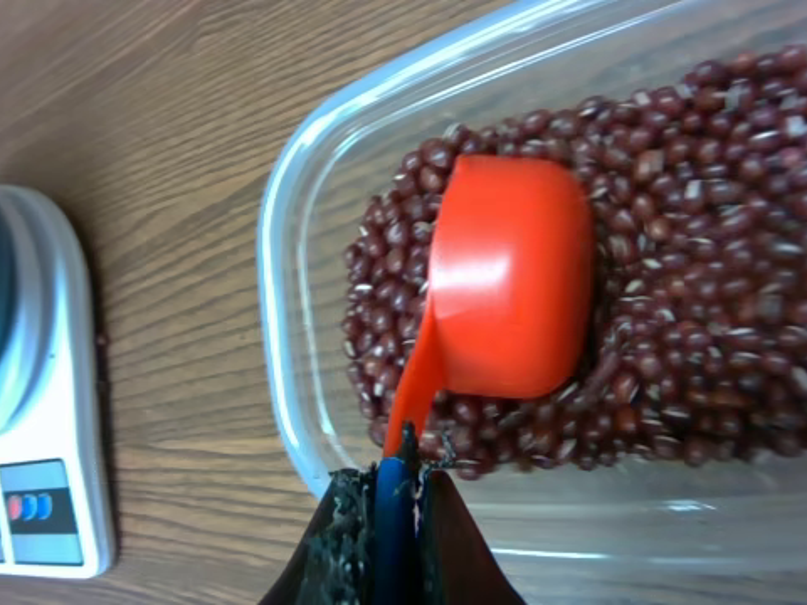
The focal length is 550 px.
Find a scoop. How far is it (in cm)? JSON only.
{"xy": [500, 343], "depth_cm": 12.0}
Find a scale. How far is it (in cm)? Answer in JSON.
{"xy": [17, 486], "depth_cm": 29.4}
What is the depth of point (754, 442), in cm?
11.7
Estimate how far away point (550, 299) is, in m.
0.12
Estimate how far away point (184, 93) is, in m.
0.28
